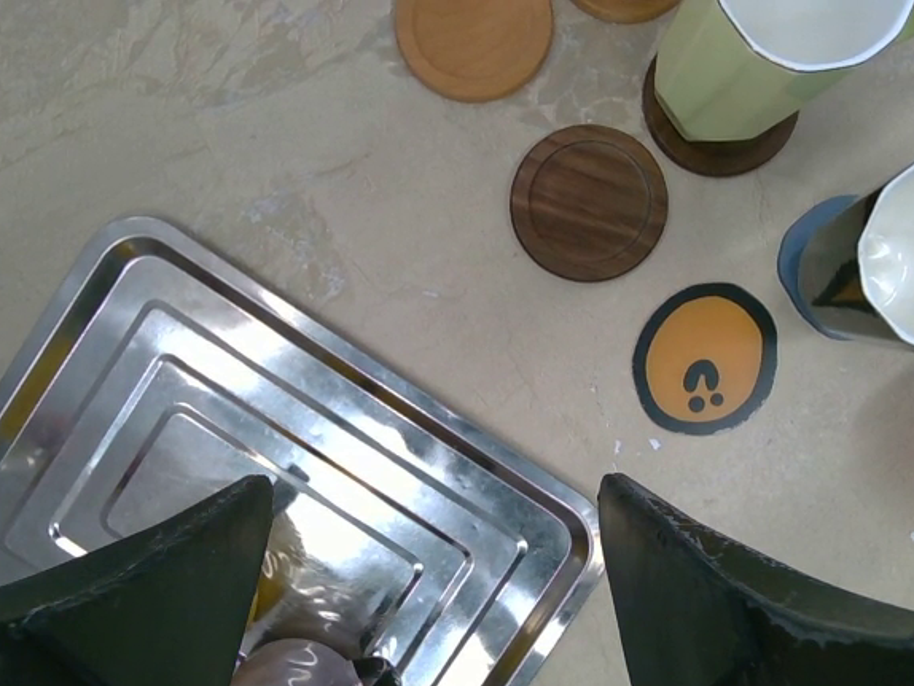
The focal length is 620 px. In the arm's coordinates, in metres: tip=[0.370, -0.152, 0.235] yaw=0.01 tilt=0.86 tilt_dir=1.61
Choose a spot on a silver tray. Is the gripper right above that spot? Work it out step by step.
Silver tray: pixel (430, 476)
Where the gripper would land: (462, 437)
Offset right in the picture ≈ -0.018 m
Offset up in the picture ≈ -0.024 m
Picture right, in the arm's axes = (cos(yaw), sin(yaw)) = (cos(0.01), sin(0.01)) = (1.000, 0.010)
Picture up, in the arm's axes = (-sin(yaw), cos(yaw)) = (-0.010, 1.000)
Move = offset right · picture right + offset up · picture up = -0.018 · (1.000, 0.010) + (-0.024) · (-0.010, 1.000) = (-0.018, -0.024) m
Goal = tip + move = (0.370, -0.152) + (-0.018, -0.024) = (0.352, -0.176) m
Distance to move = √((-0.018)² + (-0.024)²) = 0.030 m
Lined up (within 0.02 m)? 0.030 ≥ 0.02, so no
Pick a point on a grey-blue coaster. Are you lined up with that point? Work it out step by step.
Grey-blue coaster: pixel (790, 252)
Where the gripper would land: (462, 437)
Offset right in the picture ≈ 0.191 m
Offset up in the picture ≈ 0.106 m
Picture right, in the arm's axes = (cos(yaw), sin(yaw)) = (cos(0.01), sin(0.01)) = (1.000, 0.010)
Picture up, in the arm's axes = (-sin(yaw), cos(yaw)) = (-0.010, 1.000)
Move = offset right · picture right + offset up · picture up = 0.191 · (1.000, 0.010) + 0.106 · (-0.010, 1.000) = (0.190, 0.108) m
Goal = tip + move = (0.370, -0.152) + (0.190, 0.108) = (0.560, -0.044) m
Distance to move = √(0.190² + 0.108²) = 0.219 m
Lined up (within 0.02 m)? 0.219 ≥ 0.02, so no
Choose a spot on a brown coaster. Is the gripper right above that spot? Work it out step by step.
Brown coaster: pixel (715, 148)
Where the gripper would land: (462, 437)
Offset right in the picture ≈ 0.146 m
Offset up in the picture ≈ 0.164 m
Picture right, in the arm's axes = (cos(yaw), sin(yaw)) = (cos(0.01), sin(0.01)) = (1.000, 0.010)
Picture up, in the arm's axes = (-sin(yaw), cos(yaw)) = (-0.010, 1.000)
Move = offset right · picture right + offset up · picture up = 0.146 · (1.000, 0.010) + 0.164 · (-0.010, 1.000) = (0.144, 0.165) m
Goal = tip + move = (0.370, -0.152) + (0.144, 0.165) = (0.514, 0.013) m
Distance to move = √(0.144² + 0.165²) = 0.219 m
Lined up (within 0.02 m)? 0.219 ≥ 0.02, so no
